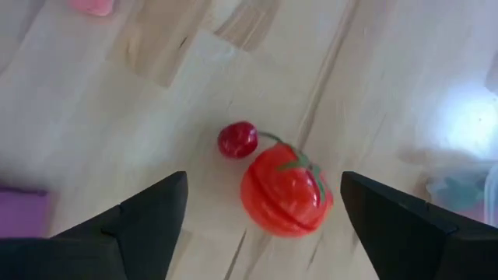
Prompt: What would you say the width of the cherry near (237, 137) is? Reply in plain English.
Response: Side to side, the width of the cherry near (237, 137) is about 26 mm.

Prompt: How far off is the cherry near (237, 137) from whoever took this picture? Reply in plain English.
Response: The cherry near (237, 137) appears at a camera distance of 164 mm.

